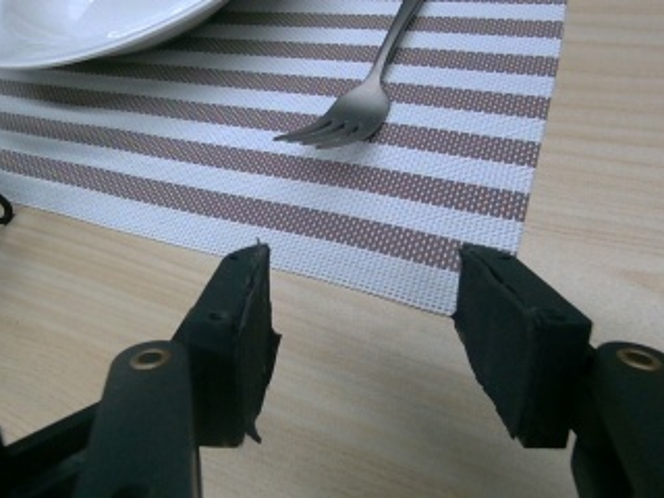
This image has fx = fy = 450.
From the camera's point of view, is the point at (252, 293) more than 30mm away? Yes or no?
yes
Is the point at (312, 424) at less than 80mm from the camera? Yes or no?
no
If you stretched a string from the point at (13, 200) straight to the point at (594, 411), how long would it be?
227mm
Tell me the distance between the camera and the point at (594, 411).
66mm
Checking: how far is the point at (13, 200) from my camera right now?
197mm
